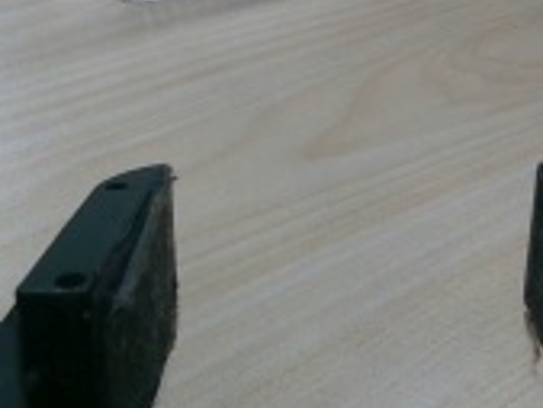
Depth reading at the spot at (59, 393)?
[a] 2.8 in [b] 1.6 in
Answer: a
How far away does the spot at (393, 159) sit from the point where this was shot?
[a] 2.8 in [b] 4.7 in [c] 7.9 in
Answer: c
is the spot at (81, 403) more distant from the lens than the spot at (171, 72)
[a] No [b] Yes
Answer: a
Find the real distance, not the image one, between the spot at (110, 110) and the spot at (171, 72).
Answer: 1.1 in
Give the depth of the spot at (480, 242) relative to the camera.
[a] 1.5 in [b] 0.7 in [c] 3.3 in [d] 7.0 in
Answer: d
